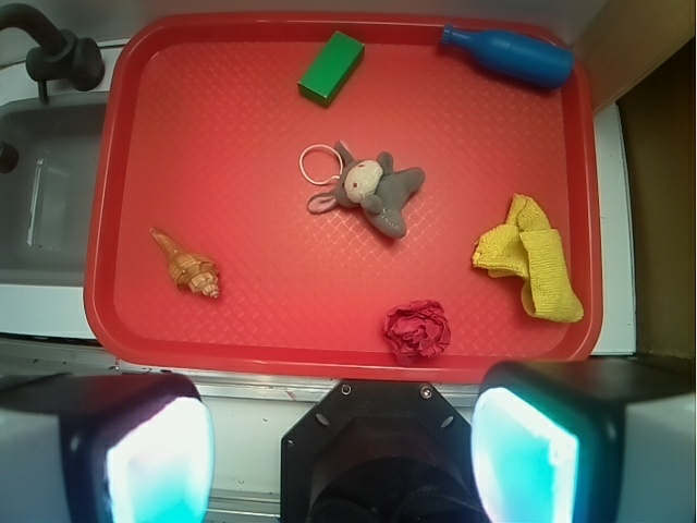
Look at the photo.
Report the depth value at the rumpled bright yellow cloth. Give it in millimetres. approx. 250 millimetres
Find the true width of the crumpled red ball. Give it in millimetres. approx. 45 millimetres
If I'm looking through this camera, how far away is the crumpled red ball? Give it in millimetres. approx. 253 millimetres
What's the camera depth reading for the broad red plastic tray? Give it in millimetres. approx. 286 millimetres
